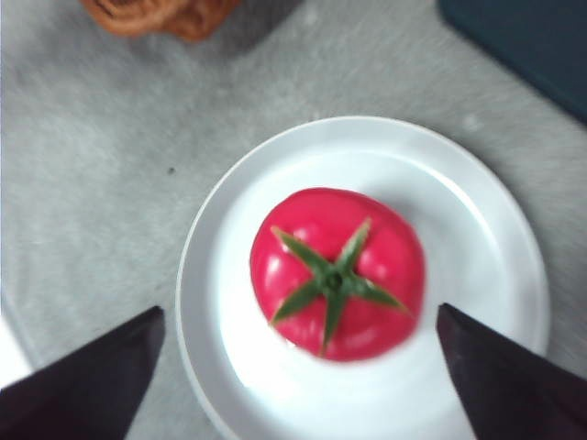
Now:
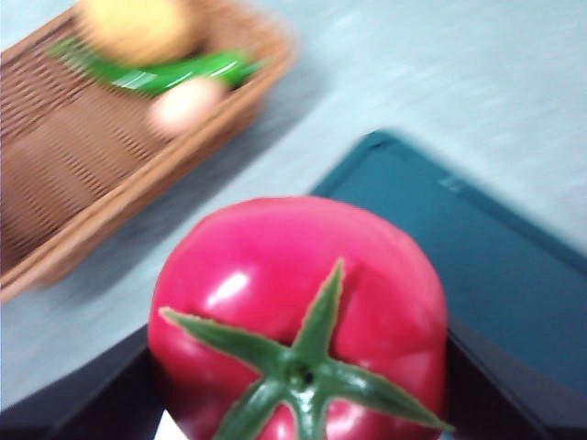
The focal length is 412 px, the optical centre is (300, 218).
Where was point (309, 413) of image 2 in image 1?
moved
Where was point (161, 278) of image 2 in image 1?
moved
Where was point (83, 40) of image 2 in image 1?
out of view
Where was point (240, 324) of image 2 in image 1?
moved
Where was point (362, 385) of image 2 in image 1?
moved
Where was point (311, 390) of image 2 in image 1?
moved
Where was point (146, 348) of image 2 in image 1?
on the gripper
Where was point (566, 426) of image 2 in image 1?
on the gripper
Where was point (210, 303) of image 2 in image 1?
moved
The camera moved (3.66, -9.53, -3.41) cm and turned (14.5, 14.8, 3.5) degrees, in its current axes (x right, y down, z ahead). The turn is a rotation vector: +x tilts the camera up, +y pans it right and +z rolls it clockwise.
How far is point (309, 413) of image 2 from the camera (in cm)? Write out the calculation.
In image 1: it moved, so can't triangulate
Depth by eye: about 7.7 cm
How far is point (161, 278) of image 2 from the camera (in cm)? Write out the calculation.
In image 1: it moved, so can't triangulate
Depth by eye: about 9.7 cm
